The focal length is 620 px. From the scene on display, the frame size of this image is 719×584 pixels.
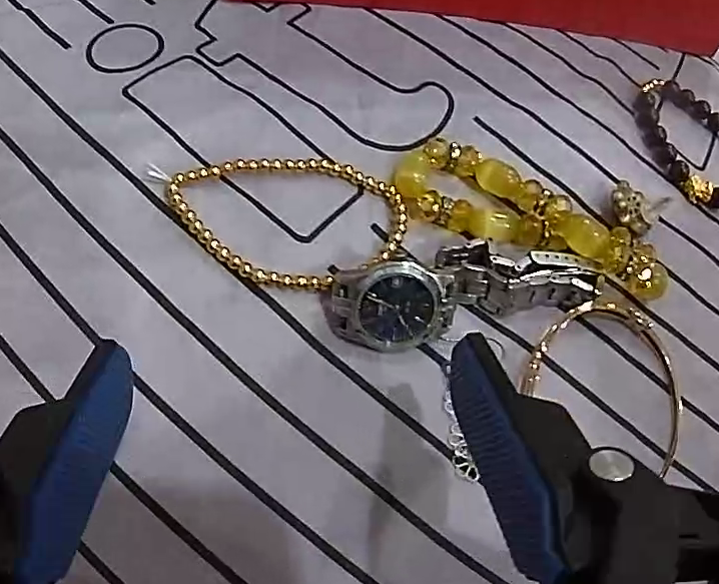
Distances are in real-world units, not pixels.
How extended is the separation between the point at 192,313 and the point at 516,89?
5.30 inches

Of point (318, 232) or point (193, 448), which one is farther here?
point (318, 232)

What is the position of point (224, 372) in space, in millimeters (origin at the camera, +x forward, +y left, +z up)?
(143, 31, -19)

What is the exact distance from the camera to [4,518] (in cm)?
6.9

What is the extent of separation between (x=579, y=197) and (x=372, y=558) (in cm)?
12.5

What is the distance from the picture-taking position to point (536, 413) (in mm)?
97

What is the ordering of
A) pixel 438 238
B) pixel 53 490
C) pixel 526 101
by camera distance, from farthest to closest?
pixel 526 101
pixel 438 238
pixel 53 490

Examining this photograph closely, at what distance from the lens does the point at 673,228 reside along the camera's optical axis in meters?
0.191

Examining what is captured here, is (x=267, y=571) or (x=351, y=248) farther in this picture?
(x=351, y=248)

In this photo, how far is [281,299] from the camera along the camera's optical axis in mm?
154

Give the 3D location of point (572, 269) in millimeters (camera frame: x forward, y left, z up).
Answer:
(165, -59, 5)

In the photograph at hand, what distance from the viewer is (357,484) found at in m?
0.138

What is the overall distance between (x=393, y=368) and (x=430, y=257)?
0.034 m

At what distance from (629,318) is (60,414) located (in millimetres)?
148

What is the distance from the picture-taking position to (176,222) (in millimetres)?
156

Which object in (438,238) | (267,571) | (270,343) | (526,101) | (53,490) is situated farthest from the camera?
(526,101)

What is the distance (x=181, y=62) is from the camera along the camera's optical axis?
0.593 feet

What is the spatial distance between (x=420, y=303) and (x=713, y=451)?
10.2 cm

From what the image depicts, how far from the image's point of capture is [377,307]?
148 mm

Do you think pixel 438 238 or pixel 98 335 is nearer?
pixel 98 335

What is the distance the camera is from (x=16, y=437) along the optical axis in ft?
0.267

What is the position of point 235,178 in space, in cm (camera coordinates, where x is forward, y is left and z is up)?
(16.6, 3.4, 3.1)

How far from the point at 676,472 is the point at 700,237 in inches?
3.29
